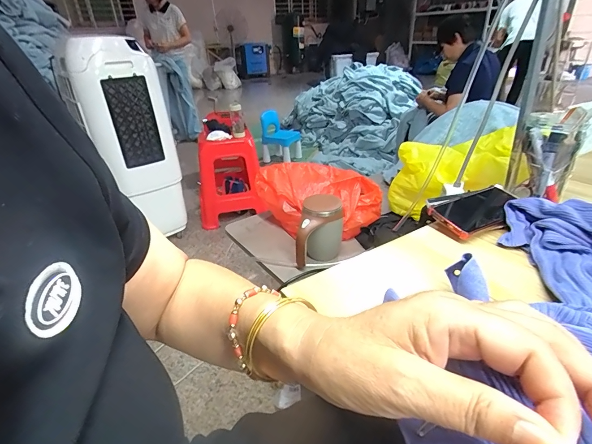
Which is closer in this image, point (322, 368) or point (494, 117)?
point (322, 368)

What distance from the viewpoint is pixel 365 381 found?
0.497 ft

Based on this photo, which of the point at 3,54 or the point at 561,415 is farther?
the point at 3,54

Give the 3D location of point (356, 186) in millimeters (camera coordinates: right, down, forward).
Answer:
(148, -87, 835)

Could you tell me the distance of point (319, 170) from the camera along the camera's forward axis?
906 millimetres

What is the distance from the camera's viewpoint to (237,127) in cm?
181.9

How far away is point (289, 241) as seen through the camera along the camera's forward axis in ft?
2.904

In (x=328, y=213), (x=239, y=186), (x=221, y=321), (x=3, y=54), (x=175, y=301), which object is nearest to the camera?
(x=3, y=54)

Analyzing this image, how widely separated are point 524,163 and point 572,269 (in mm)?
237

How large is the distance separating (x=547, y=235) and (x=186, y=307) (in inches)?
18.47

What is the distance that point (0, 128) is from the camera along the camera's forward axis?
0.511 ft

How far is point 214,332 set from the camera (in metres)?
0.271

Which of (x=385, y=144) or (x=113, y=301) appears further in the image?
(x=385, y=144)

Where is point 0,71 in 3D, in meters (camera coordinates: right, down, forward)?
(-0.135, -0.069, 0.156)

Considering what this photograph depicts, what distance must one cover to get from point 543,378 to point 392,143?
2547mm

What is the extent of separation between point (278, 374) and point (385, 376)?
0.098 meters

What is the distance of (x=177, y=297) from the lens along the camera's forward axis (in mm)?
296

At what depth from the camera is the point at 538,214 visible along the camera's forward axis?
1.601ft

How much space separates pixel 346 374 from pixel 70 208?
15.7cm

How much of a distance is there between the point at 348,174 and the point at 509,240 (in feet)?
1.448

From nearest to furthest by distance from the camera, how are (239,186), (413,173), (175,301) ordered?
1. (175,301)
2. (413,173)
3. (239,186)

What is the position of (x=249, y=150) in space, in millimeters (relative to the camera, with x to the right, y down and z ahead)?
(-248, -379, 1808)

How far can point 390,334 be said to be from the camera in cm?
15.7
